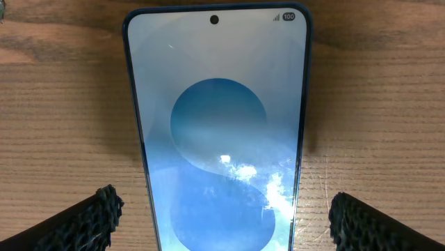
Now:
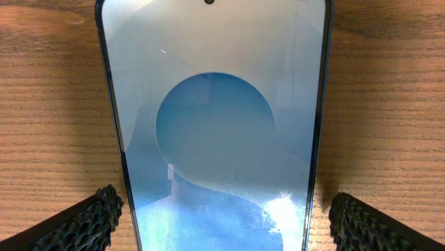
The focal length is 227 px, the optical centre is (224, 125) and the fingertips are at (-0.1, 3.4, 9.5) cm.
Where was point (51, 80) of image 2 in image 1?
[82, 84]
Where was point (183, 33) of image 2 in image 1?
[193, 47]
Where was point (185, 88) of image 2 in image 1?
[195, 91]
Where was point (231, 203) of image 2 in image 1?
[231, 184]
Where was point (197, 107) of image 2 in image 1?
[204, 106]
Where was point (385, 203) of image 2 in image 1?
[361, 185]
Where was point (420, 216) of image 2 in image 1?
[390, 196]
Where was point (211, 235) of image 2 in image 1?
[215, 212]
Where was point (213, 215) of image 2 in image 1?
[216, 194]
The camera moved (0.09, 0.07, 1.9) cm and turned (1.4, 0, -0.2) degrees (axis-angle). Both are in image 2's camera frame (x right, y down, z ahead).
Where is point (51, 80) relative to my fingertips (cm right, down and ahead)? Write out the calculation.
In image 1: (82, 84)
Lens distortion: small
With the camera's turn undone = (82, 84) rotated by (-1.4, 0, 0.2) degrees = (83, 89)
Shift in x = 83 - 51 = 32 px
Pixels from centre = 83 - 224 = -141 px
Depth = (focal length * move right - pixels from centre * move ahead) / shift = (227 * 0.09 - (-141) * 1.9) / 32 = (20.43 - (-267.9)) / 32 = 288.33 / 32 = 9.0 cm
Right of the camera = (x - centre x) * depth / focal length = (51 - 224) * 9.0 / 227 = -6.9 cm
Down from the camera = (y - centre y) * depth / focal length = (80 - 125) * 9.0 / 227 = -1.8 cm
Offset = (right, down, depth) - fingertips = (-6.9, -1.8, 9.0) - (-0.1, 3.4, 9.5) = (-6.8, -5.2, -0.5) cm
Between the fingers? no
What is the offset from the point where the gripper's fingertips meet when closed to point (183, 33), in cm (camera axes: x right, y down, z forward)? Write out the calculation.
In image 1: (193, 47)
Lens distortion: small
With the camera's turn undone = (193, 47) rotated by (-1.4, 0, 0.2) degrees = (194, 53)
Shift in y = 53 - 33 = 20 px
Pixels from centre = 53 - 125 = -72 px
Depth = (focal length * move down - pixels from centre * move ahead) / shift = (227 * 0.07 - (-72) * 1.9) / 20 = (15.89 - (-136.8)) / 20 = 152.69 / 20 = 7.6 cm
Right of the camera = (x - centre x) * depth / focal length = (183 - 224) * 7.6 / 227 = -1.4 cm
Down from the camera = (y - centre y) * depth / focal length = (33 - 125) * 7.6 / 227 = -3.1 cm
Offset = (right, down, depth) - fingertips = (-1.4, -3.1, 7.6) - (-0.1, 3.4, 9.5) = (-1.3, -6.5, -1.9) cm
Between the fingers? no
